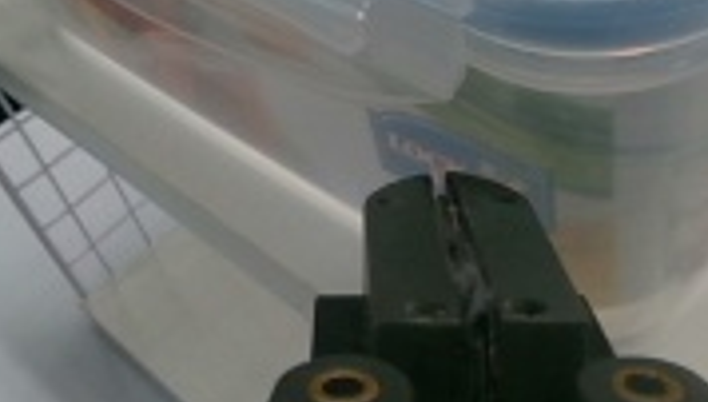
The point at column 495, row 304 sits 8 cm from the camera.
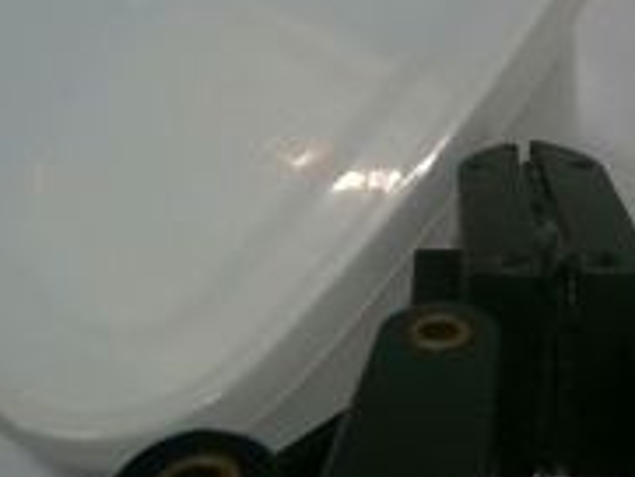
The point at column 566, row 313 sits 8 cm from the camera.
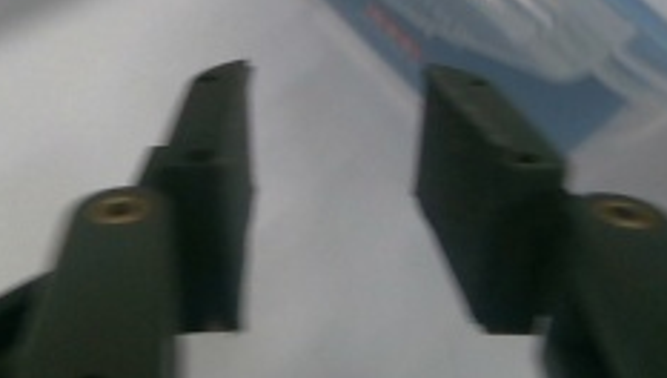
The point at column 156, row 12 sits 16 cm from the camera.
